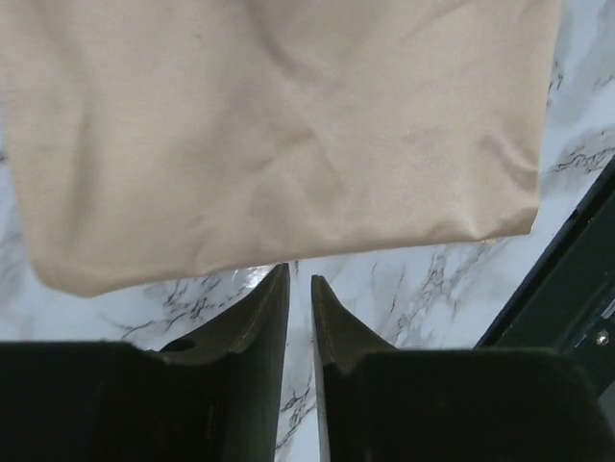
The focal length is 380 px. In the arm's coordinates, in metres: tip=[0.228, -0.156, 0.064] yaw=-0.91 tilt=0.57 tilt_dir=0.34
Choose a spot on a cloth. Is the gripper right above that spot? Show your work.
Cloth: at (190, 137)
Where the gripper would land: (279, 241)
Gap right in the image ≈ -0.039 m
Gap up in the image ≈ 0.053 m
Image right, in the arm's axes = (cos(yaw), sin(yaw)) = (cos(-0.91), sin(-0.91)) = (0.614, -0.790)
Image up, in the arm's axes = (-sin(yaw), cos(yaw)) = (0.790, 0.614)
Move = gap right · image right + gap up · image up = -0.039 · (0.614, -0.790) + 0.053 · (0.790, 0.614) = (0.018, 0.063) m
New position = tip + move = (0.228, -0.156) + (0.018, 0.063) = (0.246, -0.093) m
Distance to move = √(0.018² + 0.063²) = 0.066 m
Lined up (within 0.02 m)? 0.066 ≥ 0.02, so no
